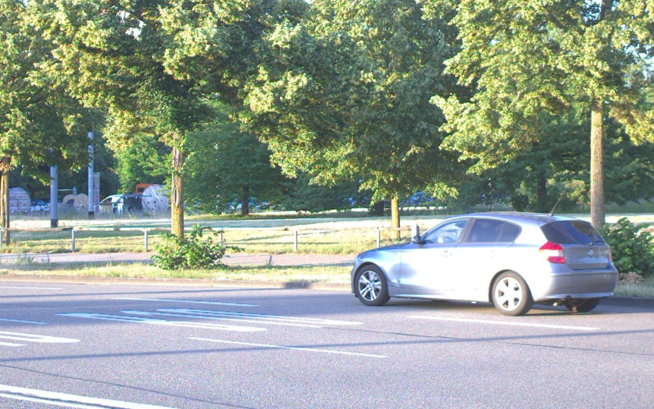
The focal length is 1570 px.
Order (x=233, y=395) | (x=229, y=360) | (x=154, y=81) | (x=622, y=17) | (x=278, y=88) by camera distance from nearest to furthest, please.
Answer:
(x=233, y=395) < (x=229, y=360) < (x=622, y=17) < (x=278, y=88) < (x=154, y=81)

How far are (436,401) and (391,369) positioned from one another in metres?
2.31

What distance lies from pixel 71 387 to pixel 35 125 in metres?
32.0

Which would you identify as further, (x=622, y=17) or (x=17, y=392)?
(x=622, y=17)

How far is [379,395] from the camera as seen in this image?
12.4m

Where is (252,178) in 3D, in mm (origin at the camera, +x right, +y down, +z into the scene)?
(-3672, -1278, 77718)

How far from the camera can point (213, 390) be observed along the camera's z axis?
1257cm

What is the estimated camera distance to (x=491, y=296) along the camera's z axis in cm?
2173

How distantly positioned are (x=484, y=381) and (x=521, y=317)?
790cm

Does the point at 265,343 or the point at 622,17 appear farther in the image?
the point at 622,17

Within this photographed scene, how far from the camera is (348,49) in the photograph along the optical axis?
33.3 m

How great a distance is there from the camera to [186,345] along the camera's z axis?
1656 centimetres

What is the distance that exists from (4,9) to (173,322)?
25457mm

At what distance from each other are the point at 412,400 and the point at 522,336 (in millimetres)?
6301

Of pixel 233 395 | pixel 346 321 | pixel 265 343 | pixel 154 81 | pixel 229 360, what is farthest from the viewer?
pixel 154 81

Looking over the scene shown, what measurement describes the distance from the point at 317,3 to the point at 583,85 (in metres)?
8.10

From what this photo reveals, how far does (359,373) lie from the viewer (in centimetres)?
1401

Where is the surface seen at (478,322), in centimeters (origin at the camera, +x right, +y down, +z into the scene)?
(196, 151, 2040)

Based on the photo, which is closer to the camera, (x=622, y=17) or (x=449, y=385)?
(x=449, y=385)

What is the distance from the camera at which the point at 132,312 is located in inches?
855

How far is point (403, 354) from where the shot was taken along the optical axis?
15728mm

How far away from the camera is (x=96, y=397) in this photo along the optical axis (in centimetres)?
1209

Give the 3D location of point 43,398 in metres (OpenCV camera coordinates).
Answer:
(-2.18, 1.48, 12.04)
